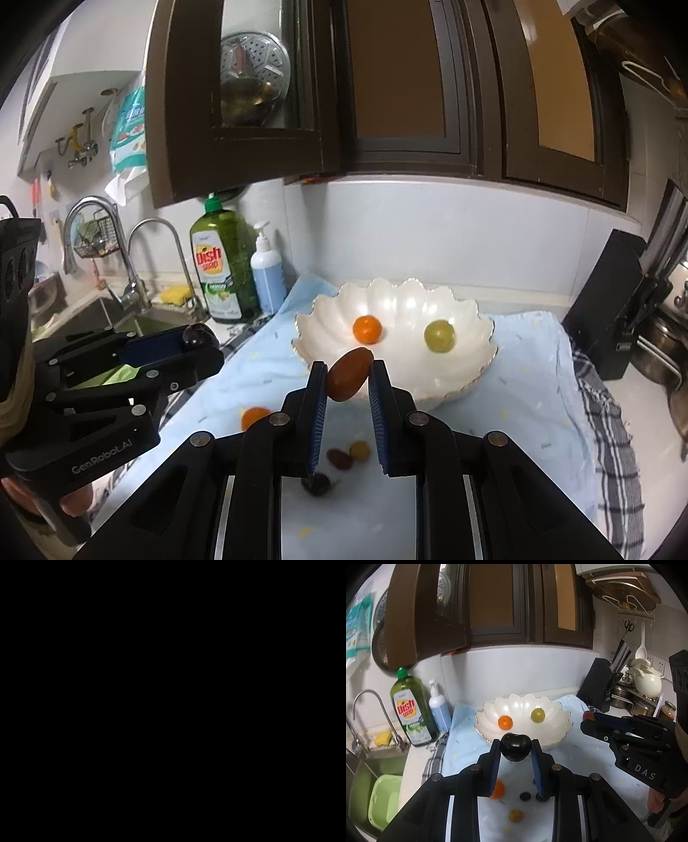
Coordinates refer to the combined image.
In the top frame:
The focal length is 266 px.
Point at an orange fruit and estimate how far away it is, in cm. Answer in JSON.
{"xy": [368, 330], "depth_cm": 40.5}
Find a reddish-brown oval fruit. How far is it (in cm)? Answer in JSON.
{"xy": [348, 373], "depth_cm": 11.6}
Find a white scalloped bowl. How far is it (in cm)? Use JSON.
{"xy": [468, 370], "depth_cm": 30.7}
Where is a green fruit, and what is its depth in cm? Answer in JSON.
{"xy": [439, 336], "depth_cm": 36.9}
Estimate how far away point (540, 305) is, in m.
0.425
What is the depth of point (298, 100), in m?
0.343
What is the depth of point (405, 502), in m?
0.195
